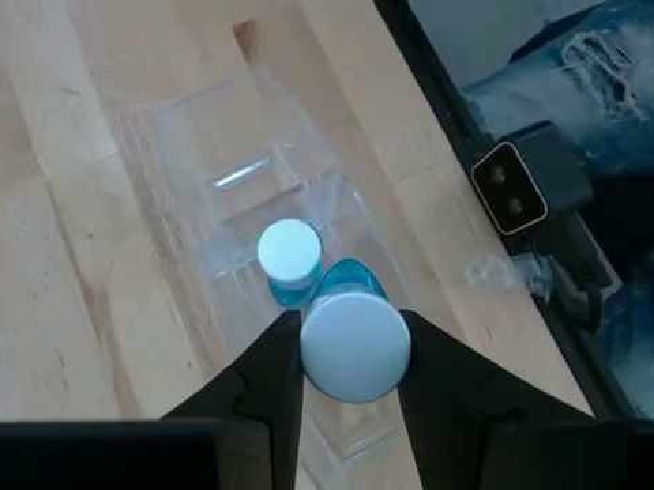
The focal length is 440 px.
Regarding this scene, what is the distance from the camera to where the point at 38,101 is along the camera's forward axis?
0.259 metres

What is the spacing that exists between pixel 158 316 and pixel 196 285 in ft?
0.088

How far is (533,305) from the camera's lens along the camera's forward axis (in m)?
0.247

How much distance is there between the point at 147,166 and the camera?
0.254 meters

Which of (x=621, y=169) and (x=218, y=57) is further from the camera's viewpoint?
(x=621, y=169)

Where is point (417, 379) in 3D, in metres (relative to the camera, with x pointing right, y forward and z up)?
(0.017, 0.084, -0.026)

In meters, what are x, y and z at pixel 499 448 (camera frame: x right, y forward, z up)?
(0.022, 0.058, -0.026)

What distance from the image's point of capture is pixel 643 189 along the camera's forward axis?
0.539 metres

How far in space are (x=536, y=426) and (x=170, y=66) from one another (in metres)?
0.279

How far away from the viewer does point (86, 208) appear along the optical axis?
247mm

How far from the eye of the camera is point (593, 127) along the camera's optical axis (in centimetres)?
50.4

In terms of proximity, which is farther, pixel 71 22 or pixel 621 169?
pixel 621 169

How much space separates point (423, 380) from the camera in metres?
0.082

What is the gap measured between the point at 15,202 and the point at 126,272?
0.080m

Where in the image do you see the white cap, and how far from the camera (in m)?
[356, 346], 0.088 m

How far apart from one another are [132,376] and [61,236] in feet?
0.296

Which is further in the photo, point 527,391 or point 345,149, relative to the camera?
point 345,149

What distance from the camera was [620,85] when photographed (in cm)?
50.2
